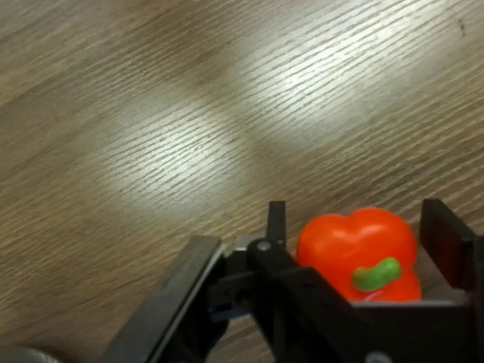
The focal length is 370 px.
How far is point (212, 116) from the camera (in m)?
0.21
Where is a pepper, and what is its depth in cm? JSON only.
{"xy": [358, 247], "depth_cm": 14.4}
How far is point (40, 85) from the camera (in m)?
0.23
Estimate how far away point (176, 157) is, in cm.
21.5
